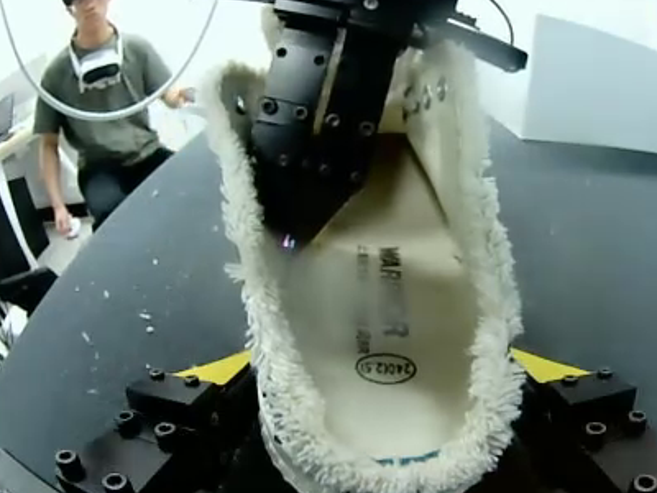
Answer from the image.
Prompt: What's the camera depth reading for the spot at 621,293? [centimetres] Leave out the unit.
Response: 13

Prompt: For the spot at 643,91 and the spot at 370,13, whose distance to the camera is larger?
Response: spot at 643,91

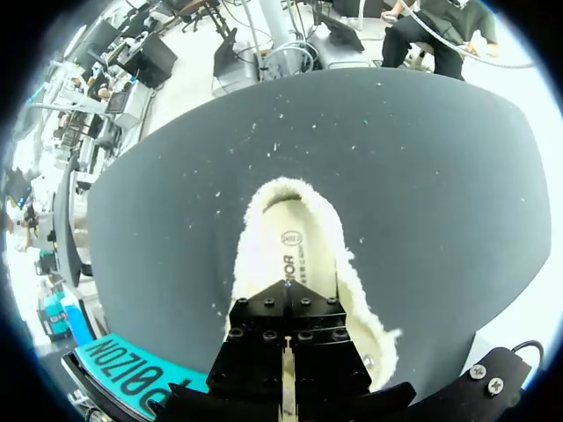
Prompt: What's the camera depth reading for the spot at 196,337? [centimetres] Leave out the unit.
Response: 19

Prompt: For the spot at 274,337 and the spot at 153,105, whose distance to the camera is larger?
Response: spot at 153,105

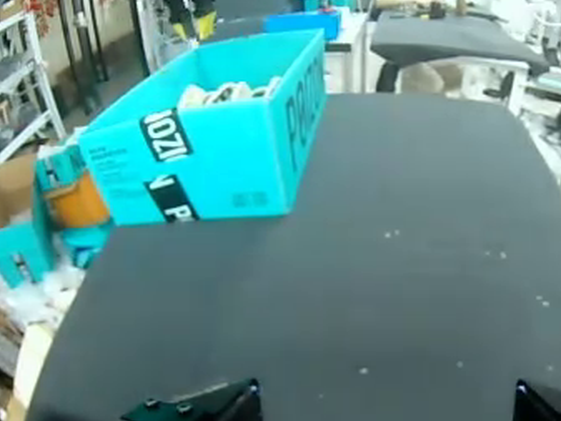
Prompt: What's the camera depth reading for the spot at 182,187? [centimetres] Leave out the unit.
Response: 44

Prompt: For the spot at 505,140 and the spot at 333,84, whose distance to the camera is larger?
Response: spot at 333,84

